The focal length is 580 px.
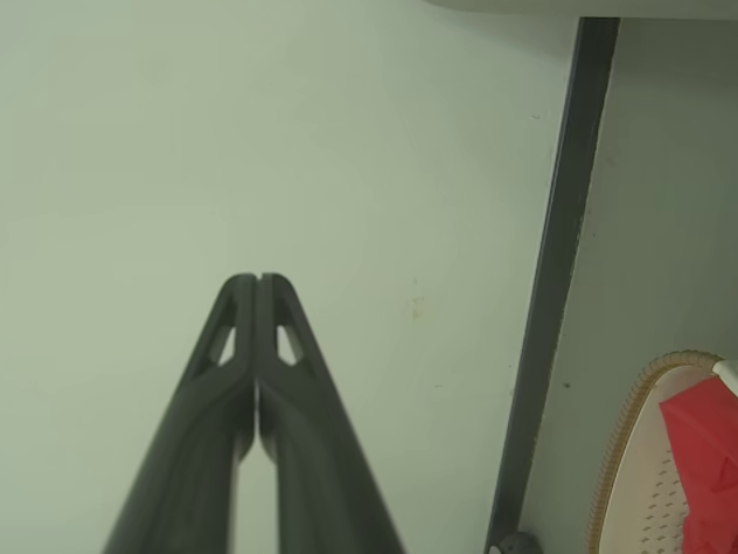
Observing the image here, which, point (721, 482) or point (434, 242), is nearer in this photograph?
point (721, 482)

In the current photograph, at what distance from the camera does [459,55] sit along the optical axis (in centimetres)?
63.7

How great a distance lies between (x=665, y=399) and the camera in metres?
0.48

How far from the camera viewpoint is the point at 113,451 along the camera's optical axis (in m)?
0.72

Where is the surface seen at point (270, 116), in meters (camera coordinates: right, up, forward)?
(-0.105, 0.172, 0.601)

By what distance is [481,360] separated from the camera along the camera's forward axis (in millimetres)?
838

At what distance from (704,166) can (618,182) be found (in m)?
0.12

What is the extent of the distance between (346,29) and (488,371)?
50.4 cm

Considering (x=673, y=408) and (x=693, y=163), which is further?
(x=693, y=163)

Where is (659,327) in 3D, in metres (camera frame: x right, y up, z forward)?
(0.314, -0.055, 0.677)

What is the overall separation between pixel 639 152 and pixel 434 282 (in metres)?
0.27

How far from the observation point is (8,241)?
0.56 m

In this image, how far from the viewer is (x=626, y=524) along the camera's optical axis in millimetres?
564

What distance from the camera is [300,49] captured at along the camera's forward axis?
58.2 centimetres

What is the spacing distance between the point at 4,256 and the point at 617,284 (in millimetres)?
705

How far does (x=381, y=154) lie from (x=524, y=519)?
2.227ft

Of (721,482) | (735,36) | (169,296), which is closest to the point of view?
(721,482)

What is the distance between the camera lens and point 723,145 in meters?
0.58

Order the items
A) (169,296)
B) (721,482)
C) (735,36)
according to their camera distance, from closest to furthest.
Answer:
(721,482) < (735,36) < (169,296)

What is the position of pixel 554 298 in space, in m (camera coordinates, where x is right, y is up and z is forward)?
(0.245, -0.028, 0.815)

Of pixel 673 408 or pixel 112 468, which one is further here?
pixel 112 468

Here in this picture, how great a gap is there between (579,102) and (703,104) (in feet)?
0.45

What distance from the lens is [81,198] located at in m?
0.57
